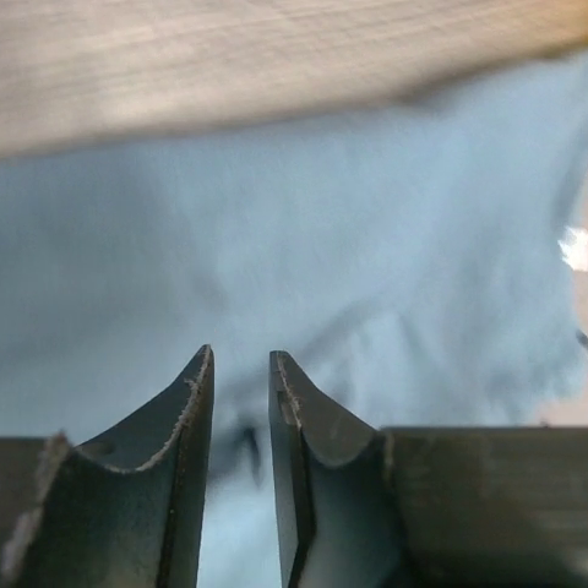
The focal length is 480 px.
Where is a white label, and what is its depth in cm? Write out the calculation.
Pixel: (578, 244)
Opposite edges: (571, 268), (582, 229)
Apparent size = sqrt((582 - 571)^2 + (268 - 229)^2) = 41 px
Actual size: about 2.8 cm
Depth = focal length * actual size / apparent size = 480 * 2.8 / 41 = 32.8 cm
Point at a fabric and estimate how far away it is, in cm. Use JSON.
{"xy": [374, 244], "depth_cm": 22.7}
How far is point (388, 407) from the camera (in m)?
0.267
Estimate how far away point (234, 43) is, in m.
0.165
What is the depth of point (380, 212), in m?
0.223
